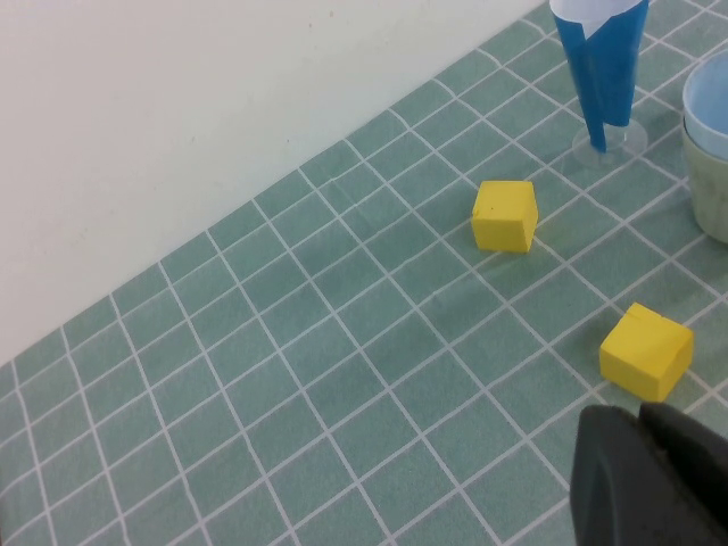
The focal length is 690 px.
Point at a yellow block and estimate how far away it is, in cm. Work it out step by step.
Position in the image: (645, 353)
Opposite edges: (611, 332), (682, 373)
Size in the image = √((682 − 611)² + (373 − 332)²) = 82 px
Real size ≈ 4.5 cm
Distance = focal length × real size / size in the image = 690 × 4.5 / 82 = 37.9 cm
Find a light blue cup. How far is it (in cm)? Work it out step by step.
Position in the image: (706, 85)
Opposite edges: (705, 61), (705, 151)
Size in the image = 151 − 61 = 90 px
Real size ≈ 5.2 cm
Distance = focal length × real size / size in the image = 690 × 5.2 / 90 = 39.9 cm
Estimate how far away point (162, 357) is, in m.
0.544
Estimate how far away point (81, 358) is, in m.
0.572
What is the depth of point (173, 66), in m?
0.522
